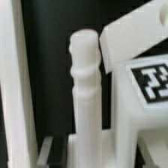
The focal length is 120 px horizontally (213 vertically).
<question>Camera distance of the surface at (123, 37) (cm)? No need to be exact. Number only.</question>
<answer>14</answer>
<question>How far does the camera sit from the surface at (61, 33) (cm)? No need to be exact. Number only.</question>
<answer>17</answer>
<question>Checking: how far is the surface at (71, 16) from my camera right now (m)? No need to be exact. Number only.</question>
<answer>0.17</answer>
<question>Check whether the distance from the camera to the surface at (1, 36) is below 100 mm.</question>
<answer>Nope</answer>
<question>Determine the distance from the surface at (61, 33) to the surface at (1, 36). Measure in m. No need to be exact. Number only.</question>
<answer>0.07</answer>
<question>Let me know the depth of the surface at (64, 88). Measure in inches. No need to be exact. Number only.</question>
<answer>6</answer>
